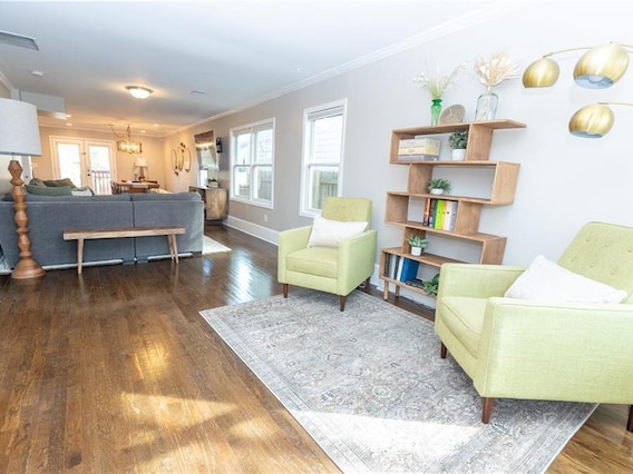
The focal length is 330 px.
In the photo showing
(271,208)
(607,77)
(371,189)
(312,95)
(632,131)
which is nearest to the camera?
(607,77)

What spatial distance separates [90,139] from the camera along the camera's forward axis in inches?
372

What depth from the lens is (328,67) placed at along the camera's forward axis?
12.1ft

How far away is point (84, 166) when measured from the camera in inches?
373

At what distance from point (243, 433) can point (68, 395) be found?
0.93m

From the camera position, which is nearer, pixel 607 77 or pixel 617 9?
pixel 607 77

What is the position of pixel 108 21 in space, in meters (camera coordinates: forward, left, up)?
(2.76, 1.75, 1.82)

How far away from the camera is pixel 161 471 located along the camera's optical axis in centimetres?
123

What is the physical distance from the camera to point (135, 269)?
3703mm

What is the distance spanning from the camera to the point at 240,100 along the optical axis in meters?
5.51

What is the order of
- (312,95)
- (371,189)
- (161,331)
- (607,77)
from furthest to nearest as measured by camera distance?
(312,95), (371,189), (161,331), (607,77)

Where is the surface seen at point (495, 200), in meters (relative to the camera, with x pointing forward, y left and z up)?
(2.26, -1.23, 0.25)

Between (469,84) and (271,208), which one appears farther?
(271,208)

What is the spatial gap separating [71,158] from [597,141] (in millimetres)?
11418

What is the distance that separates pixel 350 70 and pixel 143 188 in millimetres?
6948

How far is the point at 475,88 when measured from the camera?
101 inches

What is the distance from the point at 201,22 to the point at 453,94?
217 centimetres

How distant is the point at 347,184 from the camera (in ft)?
12.5

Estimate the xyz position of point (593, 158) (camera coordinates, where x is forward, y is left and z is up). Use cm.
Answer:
(200, -168, 48)

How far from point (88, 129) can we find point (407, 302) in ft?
33.8

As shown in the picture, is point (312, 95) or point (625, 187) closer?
point (625, 187)

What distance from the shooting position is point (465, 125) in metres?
2.38

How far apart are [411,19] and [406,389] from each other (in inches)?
104
